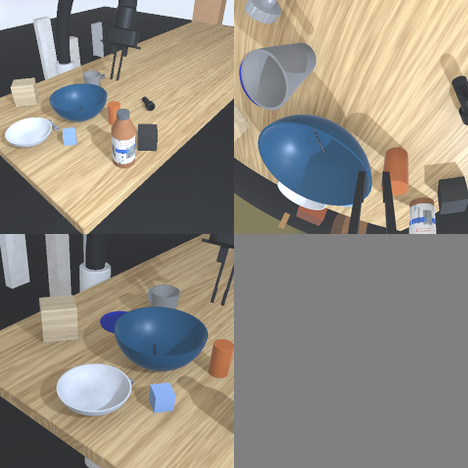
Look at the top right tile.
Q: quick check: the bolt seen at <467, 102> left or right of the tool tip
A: right
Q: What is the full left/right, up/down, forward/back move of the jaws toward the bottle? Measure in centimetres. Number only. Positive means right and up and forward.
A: +10.1, -18.3, +11.2
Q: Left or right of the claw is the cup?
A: left
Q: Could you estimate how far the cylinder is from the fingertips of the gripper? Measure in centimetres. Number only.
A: 8.9
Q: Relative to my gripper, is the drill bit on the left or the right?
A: left
